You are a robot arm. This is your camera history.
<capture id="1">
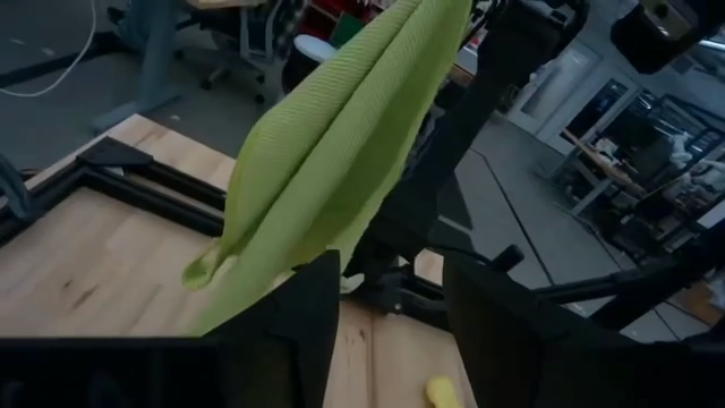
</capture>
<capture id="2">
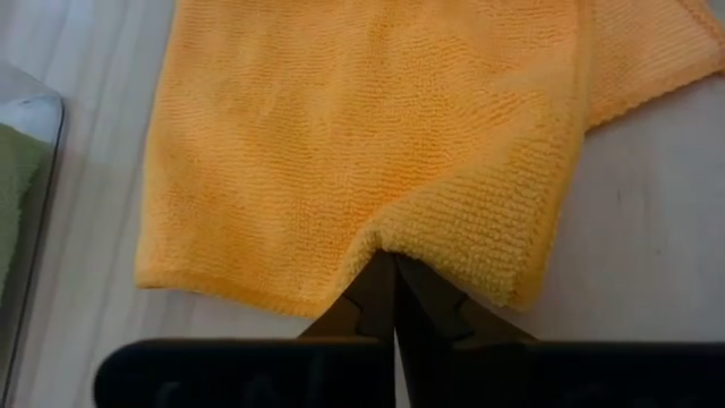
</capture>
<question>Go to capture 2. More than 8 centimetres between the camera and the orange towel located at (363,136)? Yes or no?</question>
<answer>Yes.</answer>
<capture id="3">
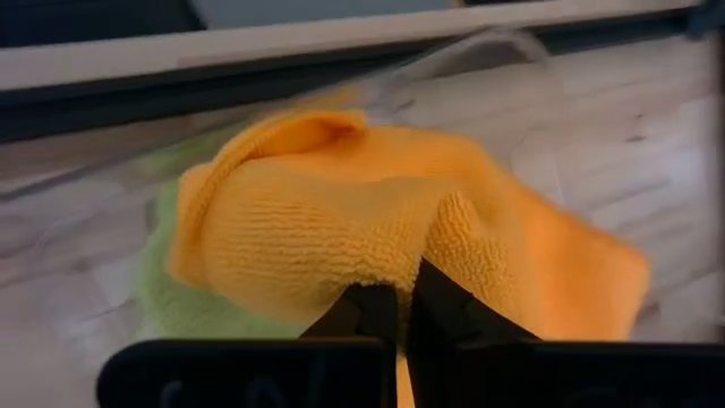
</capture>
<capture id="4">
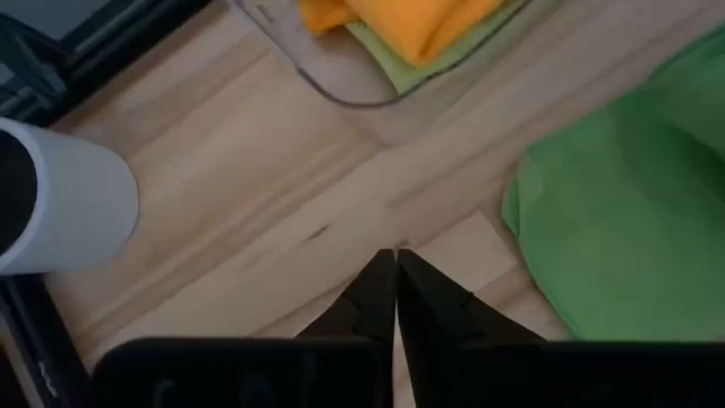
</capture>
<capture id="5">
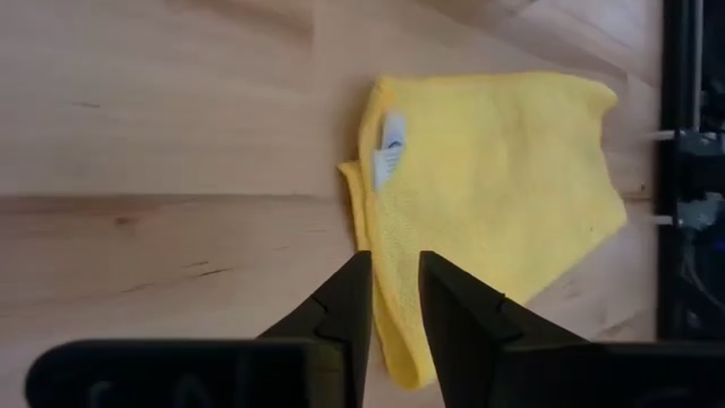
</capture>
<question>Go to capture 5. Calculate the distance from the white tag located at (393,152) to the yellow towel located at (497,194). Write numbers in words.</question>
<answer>Eleven centimetres.</answer>
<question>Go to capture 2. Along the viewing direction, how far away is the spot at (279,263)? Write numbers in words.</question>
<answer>Thirteen centimetres.</answer>
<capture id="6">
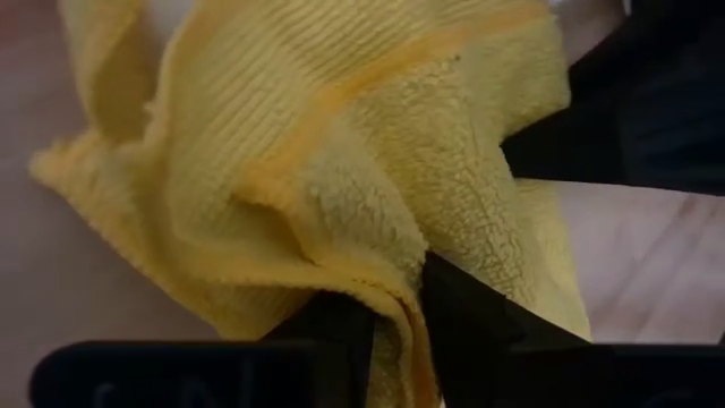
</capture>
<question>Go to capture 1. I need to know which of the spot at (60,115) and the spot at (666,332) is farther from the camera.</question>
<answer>The spot at (666,332).</answer>
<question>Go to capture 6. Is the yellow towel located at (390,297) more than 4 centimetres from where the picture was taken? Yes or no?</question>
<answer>Yes.</answer>
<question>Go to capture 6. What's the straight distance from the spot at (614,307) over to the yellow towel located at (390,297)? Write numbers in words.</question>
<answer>Twelve centimetres.</answer>
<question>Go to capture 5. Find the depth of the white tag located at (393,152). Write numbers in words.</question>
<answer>Nineteen centimetres.</answer>
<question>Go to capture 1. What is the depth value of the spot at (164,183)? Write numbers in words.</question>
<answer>Forty-eight centimetres.</answer>
